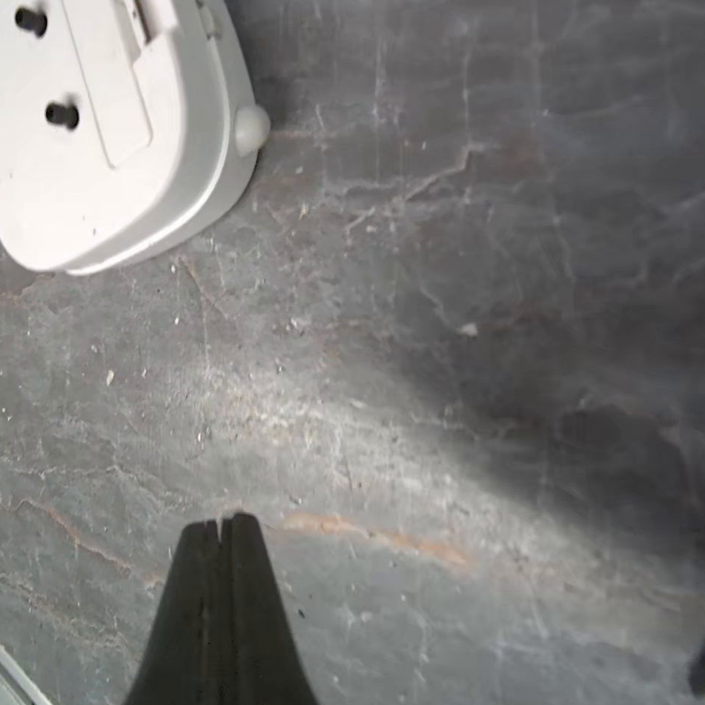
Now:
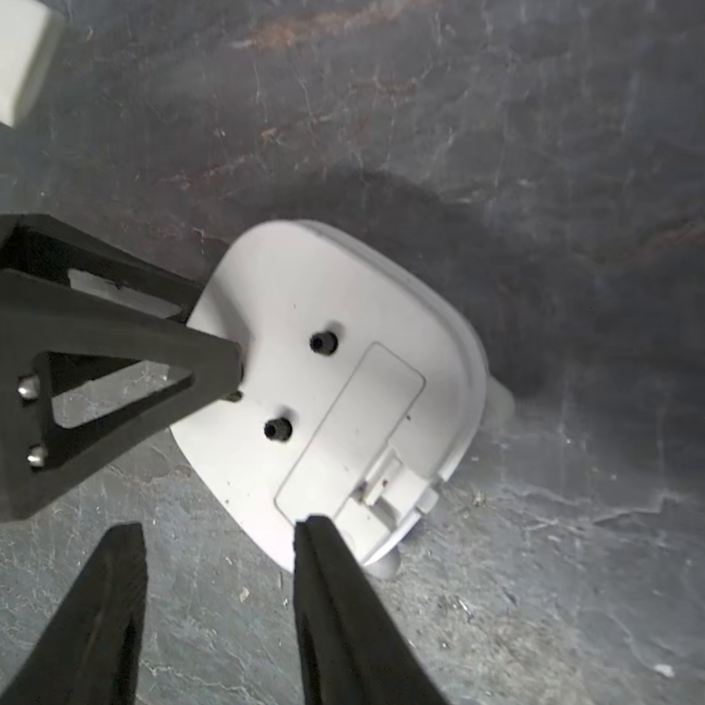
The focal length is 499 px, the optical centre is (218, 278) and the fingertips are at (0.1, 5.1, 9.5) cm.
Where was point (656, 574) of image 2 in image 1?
[462, 234]
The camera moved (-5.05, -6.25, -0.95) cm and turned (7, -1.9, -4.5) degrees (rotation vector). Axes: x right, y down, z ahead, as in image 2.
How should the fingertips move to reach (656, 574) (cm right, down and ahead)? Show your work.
Same point in image 1: (462, 234)
Lens distortion: small, but non-square pixels can throw off triangulation
Depth ≈ 13.0 cm
Right of the camera ≈ 11.5 cm
Down from the camera ≈ 7.2 cm
From the fingertips = (right, down, depth) − fingertips = (11.5, 7.2, 13.0) − (0.1, 5.1, 9.5) = (11.4, 2.1, 3.5) cm
Between the fingers? no
